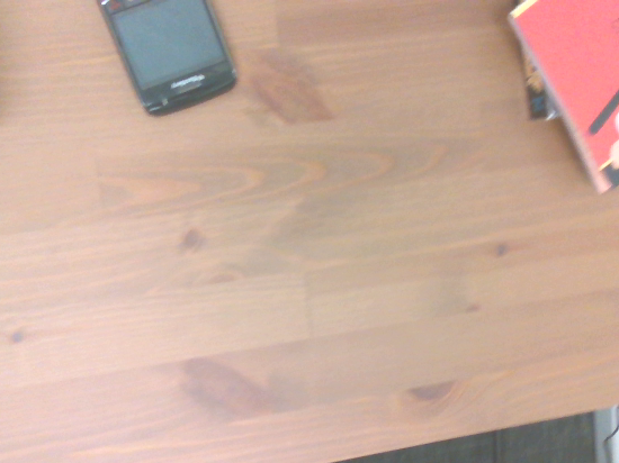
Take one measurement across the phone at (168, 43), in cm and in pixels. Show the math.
Actual size ~ 5.9 cm
Opposite edges: (124, 61), (216, 25)
Apparent size = sqrt((216 - 124)**2 + (61 - 25)**2) = 99 px
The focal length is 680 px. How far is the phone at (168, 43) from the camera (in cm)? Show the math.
Depth = focal length * actual size / apparent size = 680 * 5.9 / 99 = 40.5 cm
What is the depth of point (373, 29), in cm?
44.4
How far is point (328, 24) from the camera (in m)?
0.438
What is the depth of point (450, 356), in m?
0.481
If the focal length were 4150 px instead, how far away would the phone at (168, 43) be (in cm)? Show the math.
Depth = focal length * actual size / apparent size = 4150 * 5.9 / 99 = 247.3 cm
